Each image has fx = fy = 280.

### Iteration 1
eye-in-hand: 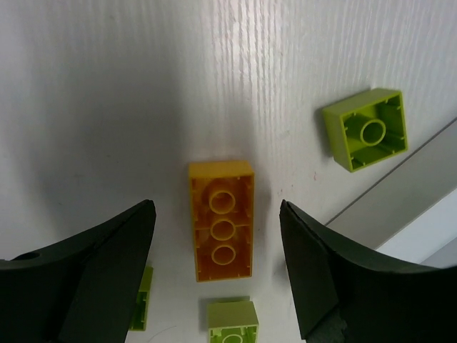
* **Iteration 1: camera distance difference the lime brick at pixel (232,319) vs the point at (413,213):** 35 mm
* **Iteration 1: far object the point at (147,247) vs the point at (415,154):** The point at (415,154)

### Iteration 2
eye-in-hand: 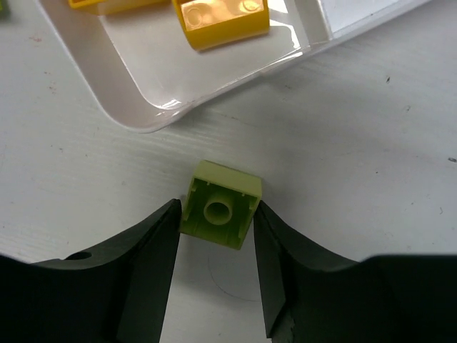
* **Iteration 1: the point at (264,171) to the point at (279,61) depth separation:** 21 mm
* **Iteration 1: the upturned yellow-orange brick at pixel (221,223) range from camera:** 147 mm

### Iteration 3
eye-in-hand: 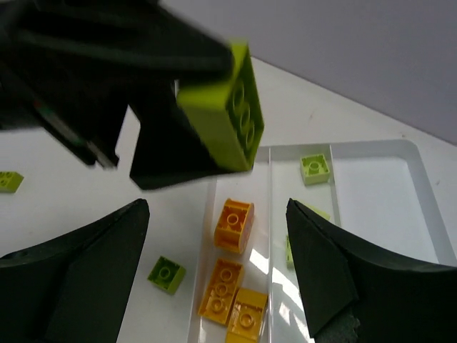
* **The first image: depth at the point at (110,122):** 139 mm
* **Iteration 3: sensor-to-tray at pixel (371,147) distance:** 367 mm

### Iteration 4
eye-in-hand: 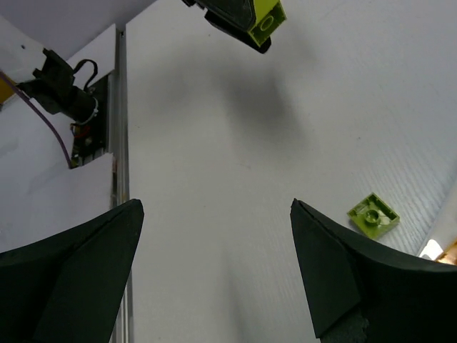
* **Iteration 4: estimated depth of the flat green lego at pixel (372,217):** 259 mm
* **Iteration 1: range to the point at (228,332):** 175 mm
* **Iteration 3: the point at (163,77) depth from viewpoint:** 105 mm
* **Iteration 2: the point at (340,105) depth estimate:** 126 mm
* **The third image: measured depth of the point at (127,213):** 121 mm
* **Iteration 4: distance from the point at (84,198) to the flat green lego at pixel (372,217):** 470 mm
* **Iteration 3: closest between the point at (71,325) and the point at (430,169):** The point at (71,325)
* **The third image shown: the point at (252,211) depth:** 341 mm
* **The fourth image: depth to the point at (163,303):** 351 mm
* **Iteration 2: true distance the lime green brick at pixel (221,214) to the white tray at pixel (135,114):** 61 mm
